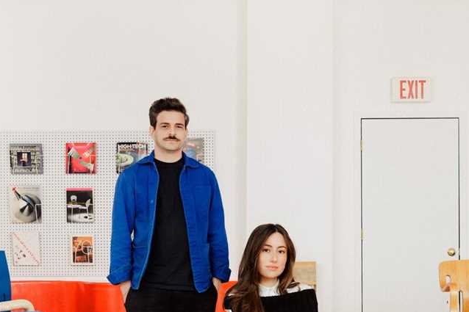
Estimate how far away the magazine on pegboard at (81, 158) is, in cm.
655.9
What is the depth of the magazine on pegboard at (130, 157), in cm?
655.1
